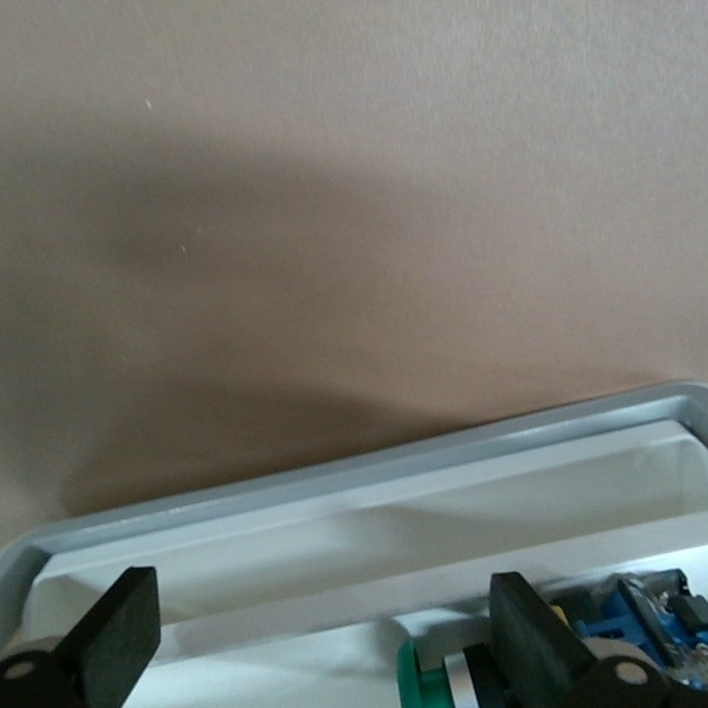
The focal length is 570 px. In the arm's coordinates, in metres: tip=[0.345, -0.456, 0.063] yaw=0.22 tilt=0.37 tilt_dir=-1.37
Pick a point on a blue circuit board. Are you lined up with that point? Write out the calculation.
Blue circuit board: at (658, 620)
Where the gripper would land: (330, 576)
Error right in the picture ≈ 0.081 m
Error up in the picture ≈ 0.009 m (as if seen from straight overhead; perspective puts the point's pixel below the landing spot)
Picture right, in the arm's axes = (cos(yaw), sin(yaw)) = (cos(0.22), sin(0.22)) = (0.976, 0.218)
Picture up, in the arm's axes = (-sin(yaw), cos(yaw)) = (-0.218, 0.976)
Move = error right × picture right + error up × picture up = 0.081 × (0.976, 0.218) + 0.009 × (-0.218, 0.976) = (0.077, 0.026) m
Target = tip + move = (0.345, -0.456) + (0.077, 0.026) = (0.422, -0.430) m
Length of the move = √(0.077² + 0.026²) = 0.081 m
Lined up (within 0.02 m)? 0.081 ≥ 0.02, so no
